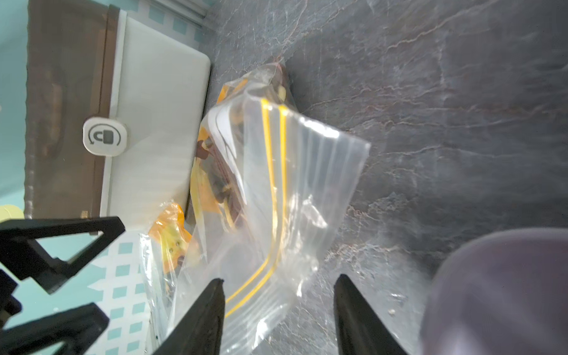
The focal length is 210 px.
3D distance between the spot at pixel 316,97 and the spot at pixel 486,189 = 11.6 cm
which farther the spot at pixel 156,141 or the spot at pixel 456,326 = the spot at pixel 156,141
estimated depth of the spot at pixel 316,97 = 16.7 cm
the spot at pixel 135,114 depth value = 30.8 cm
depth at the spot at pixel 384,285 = 11.6 cm
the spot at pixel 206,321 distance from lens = 7.5 cm
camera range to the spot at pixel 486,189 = 8.8 cm
